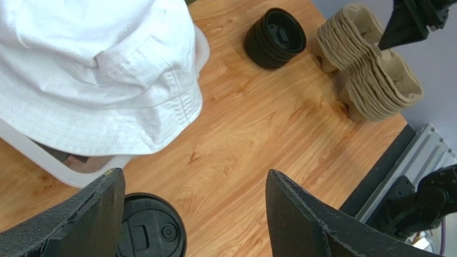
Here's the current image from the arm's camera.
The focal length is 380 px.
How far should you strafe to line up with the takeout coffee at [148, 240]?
left: 4.4 cm
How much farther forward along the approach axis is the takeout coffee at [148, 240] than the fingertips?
6.5 cm
